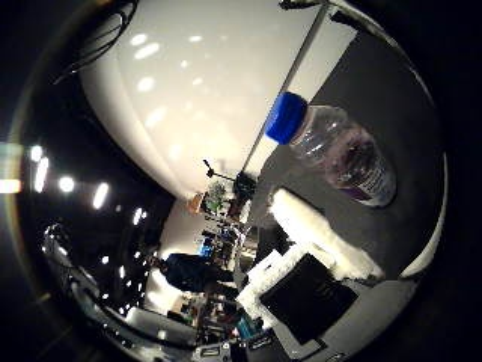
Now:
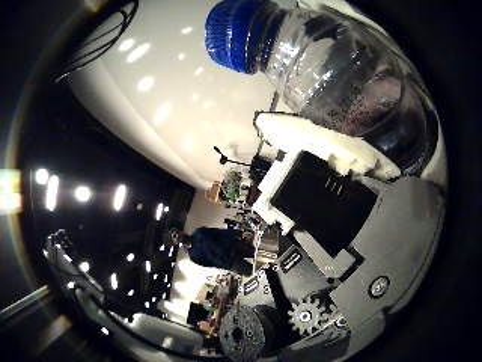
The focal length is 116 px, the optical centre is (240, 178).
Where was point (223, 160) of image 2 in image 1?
[210, 173]
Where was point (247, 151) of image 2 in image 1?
[234, 166]
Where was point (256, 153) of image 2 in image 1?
[242, 168]
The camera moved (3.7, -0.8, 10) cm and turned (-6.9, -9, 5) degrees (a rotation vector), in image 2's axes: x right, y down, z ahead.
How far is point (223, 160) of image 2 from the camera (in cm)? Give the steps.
Match in image 1: (210, 173)
Lens distortion: small
Without the rotation = (210, 173) rotated by (6.9, 9, -5) degrees = (228, 161)
Disparity in x = 228 - 223 = 5 px, too small to triangulate
Estimated depth ~ 127.6 cm
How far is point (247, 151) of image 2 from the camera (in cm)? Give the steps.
Match in image 1: (234, 166)
Lens distortion: small
Without the rotation = (234, 166) rotated by (6.9, 9, -5) degrees = (251, 151)
Disparity in x = 251 - 247 = 4 px, too small to triangulate
Estimated depth ~ 121.0 cm
